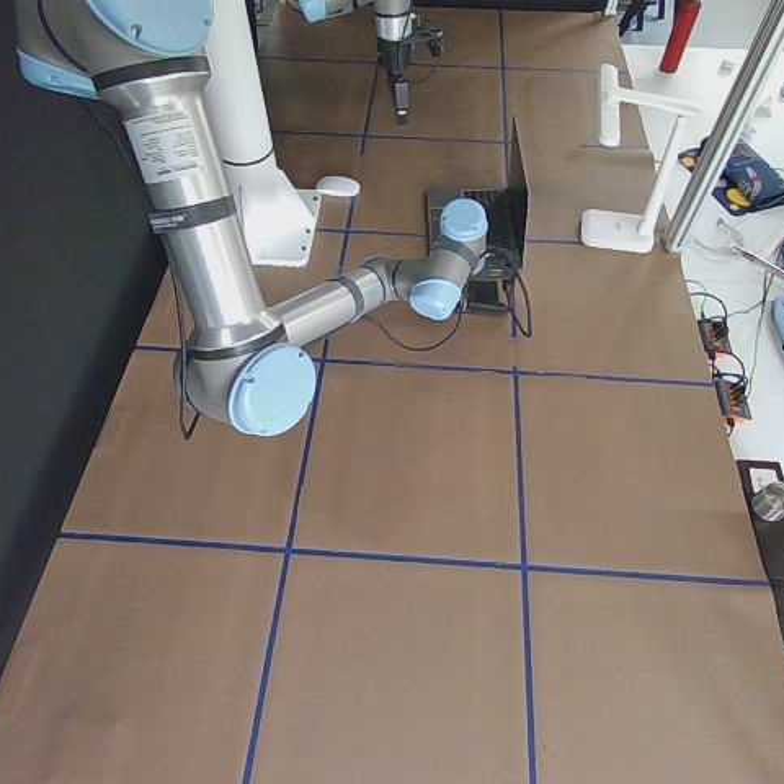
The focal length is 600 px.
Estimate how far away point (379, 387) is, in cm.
121.9
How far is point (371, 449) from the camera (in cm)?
113.6
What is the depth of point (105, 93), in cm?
58.9
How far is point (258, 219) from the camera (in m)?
1.38
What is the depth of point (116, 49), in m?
0.56
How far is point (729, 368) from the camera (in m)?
1.37
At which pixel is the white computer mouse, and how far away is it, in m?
(334, 185), 1.555 m
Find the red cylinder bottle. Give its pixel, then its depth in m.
(683, 26), 2.010 m
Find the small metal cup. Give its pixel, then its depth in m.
(775, 500), 1.086 m
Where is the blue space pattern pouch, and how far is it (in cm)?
(747, 183), 172.0 cm
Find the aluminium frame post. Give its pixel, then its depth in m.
(775, 26), 1.023 m
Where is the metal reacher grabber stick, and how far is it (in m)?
(726, 239), 1.622 m
